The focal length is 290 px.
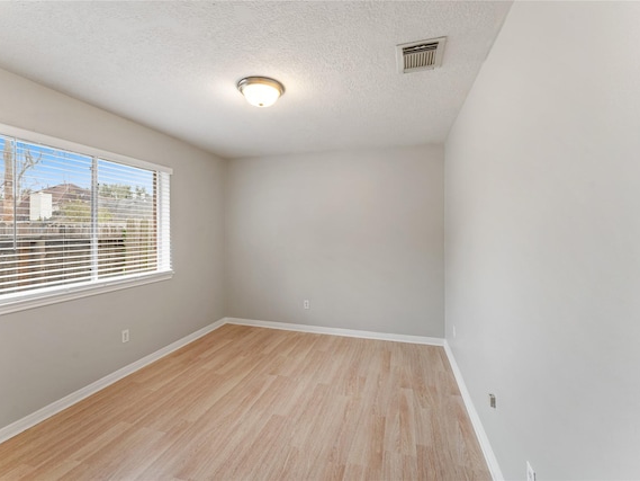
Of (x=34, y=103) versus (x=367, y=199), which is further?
(x=367, y=199)

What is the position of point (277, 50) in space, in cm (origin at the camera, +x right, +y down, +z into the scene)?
(-26, -115, 174)

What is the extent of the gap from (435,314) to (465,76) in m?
2.68

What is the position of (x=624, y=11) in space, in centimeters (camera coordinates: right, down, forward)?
(71, -54, 69)

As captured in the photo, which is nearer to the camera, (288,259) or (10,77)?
(10,77)

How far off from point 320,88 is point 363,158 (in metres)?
1.74

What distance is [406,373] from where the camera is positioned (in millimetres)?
2936

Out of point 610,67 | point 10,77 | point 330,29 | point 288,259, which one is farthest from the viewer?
point 288,259

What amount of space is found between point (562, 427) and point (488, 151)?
1445 millimetres

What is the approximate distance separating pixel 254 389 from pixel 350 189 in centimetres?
262

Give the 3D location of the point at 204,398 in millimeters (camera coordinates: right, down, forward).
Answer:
(-999, 1351, 2446)

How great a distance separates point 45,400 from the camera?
7.04ft

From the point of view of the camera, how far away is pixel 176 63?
6.13ft

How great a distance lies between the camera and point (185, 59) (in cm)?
182

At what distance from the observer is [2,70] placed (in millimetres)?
1910

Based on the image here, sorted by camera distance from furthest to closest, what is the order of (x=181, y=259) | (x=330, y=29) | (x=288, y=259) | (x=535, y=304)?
(x=288, y=259)
(x=181, y=259)
(x=330, y=29)
(x=535, y=304)

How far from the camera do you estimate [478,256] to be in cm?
202

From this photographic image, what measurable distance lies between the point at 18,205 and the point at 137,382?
5.81ft

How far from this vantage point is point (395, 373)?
293 cm

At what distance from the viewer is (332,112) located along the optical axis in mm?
2671

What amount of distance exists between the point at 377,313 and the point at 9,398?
349 cm

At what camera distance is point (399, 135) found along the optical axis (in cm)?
332
